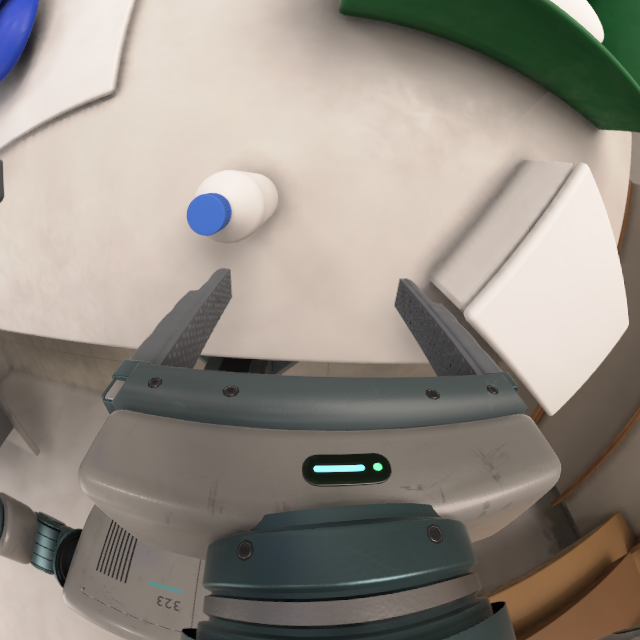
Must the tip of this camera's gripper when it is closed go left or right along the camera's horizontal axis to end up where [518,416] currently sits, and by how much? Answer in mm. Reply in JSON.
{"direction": "right", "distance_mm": 65}

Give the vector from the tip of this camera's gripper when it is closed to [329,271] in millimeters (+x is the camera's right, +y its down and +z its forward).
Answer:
(18, -51, 220)

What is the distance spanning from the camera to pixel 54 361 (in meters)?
1.432

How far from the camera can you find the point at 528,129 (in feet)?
0.990

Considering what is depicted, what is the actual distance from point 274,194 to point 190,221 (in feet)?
0.540

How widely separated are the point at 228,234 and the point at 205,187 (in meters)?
0.052

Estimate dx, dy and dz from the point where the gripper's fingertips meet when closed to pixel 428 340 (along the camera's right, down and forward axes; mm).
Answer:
(67, 37, -54)

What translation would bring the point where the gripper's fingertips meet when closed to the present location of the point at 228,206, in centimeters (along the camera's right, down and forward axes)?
(-7.0, -6.6, -0.7)

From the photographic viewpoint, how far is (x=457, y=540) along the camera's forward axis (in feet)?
0.112

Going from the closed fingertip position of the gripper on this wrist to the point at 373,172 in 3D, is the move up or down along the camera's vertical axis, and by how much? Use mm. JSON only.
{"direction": "up", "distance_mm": 189}

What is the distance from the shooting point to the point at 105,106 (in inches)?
10.07

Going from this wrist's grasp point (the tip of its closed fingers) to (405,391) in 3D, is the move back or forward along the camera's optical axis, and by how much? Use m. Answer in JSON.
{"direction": "back", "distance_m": 0.130}

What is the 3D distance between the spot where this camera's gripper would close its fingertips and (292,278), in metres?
0.230

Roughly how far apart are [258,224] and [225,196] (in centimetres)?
5.0

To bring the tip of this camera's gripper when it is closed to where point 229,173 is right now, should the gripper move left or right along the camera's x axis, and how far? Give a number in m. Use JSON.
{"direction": "left", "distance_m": 0.082}

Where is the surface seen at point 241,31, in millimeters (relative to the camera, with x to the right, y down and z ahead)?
(-116, -425, 230)

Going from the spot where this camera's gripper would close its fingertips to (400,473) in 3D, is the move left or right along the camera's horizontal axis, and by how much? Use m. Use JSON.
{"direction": "right", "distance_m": 0.021}

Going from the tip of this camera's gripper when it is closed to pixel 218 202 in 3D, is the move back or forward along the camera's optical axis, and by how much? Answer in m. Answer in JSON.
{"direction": "back", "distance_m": 0.020}

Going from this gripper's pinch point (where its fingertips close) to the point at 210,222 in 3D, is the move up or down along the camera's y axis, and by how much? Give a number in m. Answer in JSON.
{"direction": "up", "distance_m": 0.051}

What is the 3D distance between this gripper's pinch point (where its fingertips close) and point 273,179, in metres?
0.239
